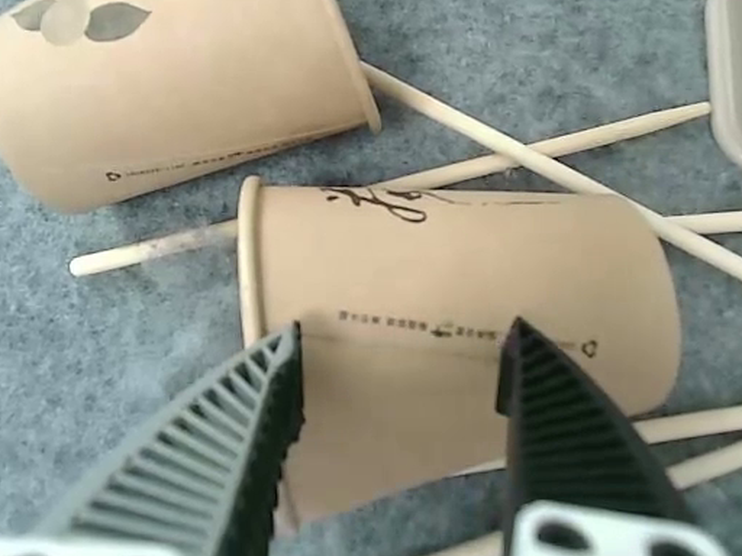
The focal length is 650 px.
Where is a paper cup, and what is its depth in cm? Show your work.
Pixel: (473, 307)
Edges: (436, 191), (487, 467)
Apparent span = √((487 − 436)² + (467 − 191)²) = 281 px
Physical span ≈ 6.2 cm
Distance = focal length × physical span ÷ apparent span = 650 × 6.2 ÷ 281 = 14.3 cm
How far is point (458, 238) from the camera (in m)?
0.142
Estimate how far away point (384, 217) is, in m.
0.144
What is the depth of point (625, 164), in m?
0.189
